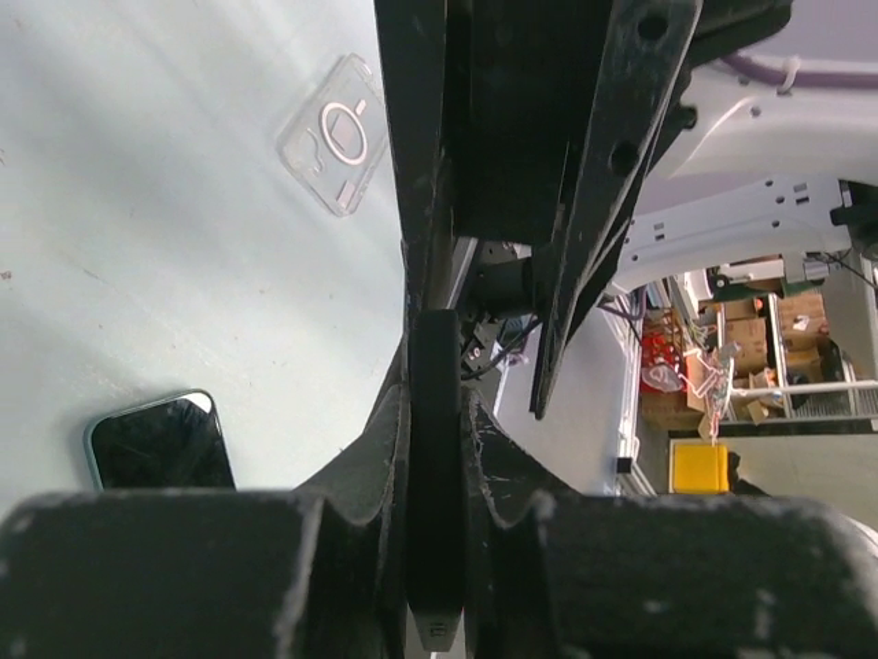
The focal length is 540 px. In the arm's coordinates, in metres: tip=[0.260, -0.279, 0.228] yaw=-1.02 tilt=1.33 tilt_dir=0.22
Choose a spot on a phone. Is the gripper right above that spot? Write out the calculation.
Phone: at (166, 442)
Where the gripper would land: (107, 440)
Offset right in the picture ~ 0.031 m
Offset up in the picture ~ 0.001 m
Picture right, in the arm's axes = (cos(yaw), sin(yaw)) = (cos(-1.02), sin(-1.02)) = (0.523, -0.852)
Picture up, in the arm's axes = (-sin(yaw), cos(yaw)) = (0.852, 0.523)
Move = offset right * picture right + offset up * picture up = 0.031 * (0.523, -0.852) + 0.001 * (0.852, 0.523) = (0.017, -0.026) m
New position = tip + move = (0.260, -0.279) + (0.017, -0.026) = (0.277, -0.305) m
Distance to move = sqrt(0.017**2 + (-0.026)**2) = 0.031 m
Lined up (within 0.02 m)? 0.031 >= 0.02, so no
